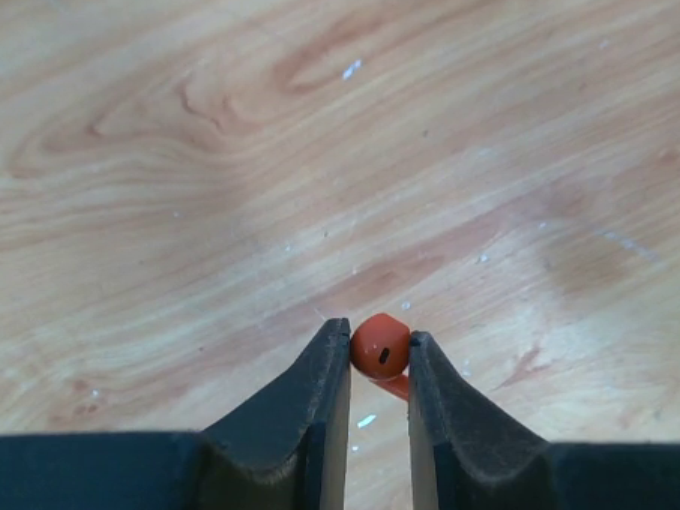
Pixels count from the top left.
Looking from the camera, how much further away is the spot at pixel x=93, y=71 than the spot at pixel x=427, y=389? Just about 0.152 metres.
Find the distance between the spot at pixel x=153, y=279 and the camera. 0.257 metres from the camera.
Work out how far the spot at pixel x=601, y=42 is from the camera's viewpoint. Maybe 0.245 metres.
